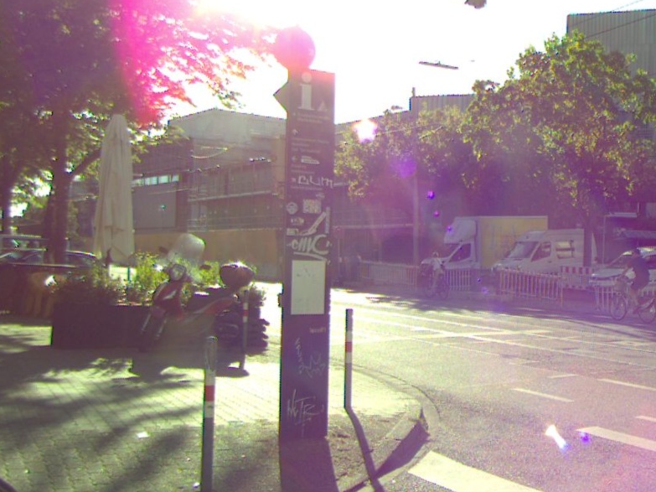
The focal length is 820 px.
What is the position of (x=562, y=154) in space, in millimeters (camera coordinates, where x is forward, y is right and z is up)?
(32434, 9477, 3562)

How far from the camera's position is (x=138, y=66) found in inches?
935

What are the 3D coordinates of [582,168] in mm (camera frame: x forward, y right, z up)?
(31270, 9990, 2944)

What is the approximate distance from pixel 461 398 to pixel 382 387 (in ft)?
3.57

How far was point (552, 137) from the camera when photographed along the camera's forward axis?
33.0 metres

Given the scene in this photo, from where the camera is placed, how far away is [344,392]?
843 cm

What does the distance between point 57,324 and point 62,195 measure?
11791 millimetres

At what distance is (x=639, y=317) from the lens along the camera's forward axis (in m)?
19.2

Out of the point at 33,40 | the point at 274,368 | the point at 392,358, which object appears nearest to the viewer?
the point at 274,368

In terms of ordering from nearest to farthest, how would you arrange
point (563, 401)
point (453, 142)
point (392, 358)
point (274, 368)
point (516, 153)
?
point (274, 368), point (563, 401), point (392, 358), point (516, 153), point (453, 142)

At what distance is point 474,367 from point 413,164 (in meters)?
33.3

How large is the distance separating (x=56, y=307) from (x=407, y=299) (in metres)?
14.7

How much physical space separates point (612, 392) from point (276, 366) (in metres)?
4.23

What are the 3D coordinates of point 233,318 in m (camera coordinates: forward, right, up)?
(13.33, -1.42, -1.08)

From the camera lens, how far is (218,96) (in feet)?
82.5

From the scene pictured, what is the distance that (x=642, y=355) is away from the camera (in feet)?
39.0

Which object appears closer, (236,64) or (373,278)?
(236,64)

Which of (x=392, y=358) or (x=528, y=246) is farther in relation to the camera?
(x=528, y=246)

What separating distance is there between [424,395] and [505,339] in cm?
549

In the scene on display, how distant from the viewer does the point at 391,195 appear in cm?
4417

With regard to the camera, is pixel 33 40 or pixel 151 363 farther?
pixel 33 40

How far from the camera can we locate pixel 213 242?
204 feet

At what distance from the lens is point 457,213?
136 feet
